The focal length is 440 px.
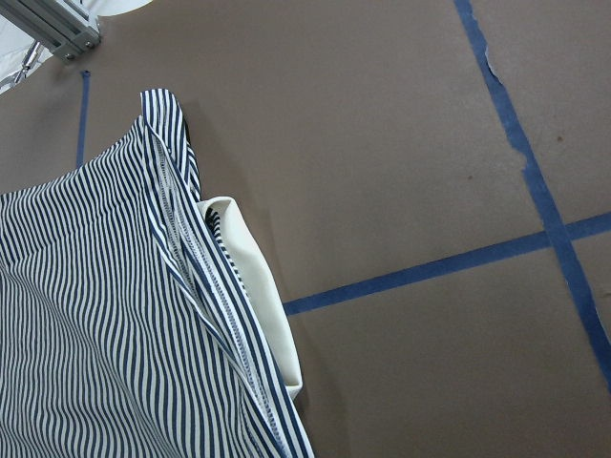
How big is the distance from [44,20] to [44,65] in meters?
0.10

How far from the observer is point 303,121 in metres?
0.36

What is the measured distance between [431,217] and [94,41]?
0.46 metres

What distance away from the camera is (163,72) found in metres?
0.46

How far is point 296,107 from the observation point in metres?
0.37

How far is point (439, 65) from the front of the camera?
1.046 feet

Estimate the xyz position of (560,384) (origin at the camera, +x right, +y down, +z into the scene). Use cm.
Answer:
(13.0, 8.0, 22.5)

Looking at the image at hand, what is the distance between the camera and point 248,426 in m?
0.27

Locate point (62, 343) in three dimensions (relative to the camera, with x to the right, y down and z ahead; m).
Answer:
(-0.217, 0.103, 0.392)

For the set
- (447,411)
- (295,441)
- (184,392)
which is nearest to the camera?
(447,411)

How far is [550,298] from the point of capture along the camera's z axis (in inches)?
9.46

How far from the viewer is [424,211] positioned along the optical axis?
28.8 cm

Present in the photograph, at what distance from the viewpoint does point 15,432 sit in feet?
1.24

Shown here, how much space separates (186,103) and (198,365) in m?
0.25

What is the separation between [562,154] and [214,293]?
0.24 metres

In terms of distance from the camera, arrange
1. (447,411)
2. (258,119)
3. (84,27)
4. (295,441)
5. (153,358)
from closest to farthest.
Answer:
(447,411)
(295,441)
(153,358)
(258,119)
(84,27)

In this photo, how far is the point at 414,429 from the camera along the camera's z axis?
248 mm

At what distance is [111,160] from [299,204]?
0.21 m

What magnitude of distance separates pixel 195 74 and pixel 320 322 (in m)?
0.28

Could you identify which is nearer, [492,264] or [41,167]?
[492,264]

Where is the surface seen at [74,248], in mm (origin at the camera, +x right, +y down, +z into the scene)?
(-223, 20, 425)

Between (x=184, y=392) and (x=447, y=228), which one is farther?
(x=184, y=392)

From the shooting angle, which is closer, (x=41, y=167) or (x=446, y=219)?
(x=446, y=219)
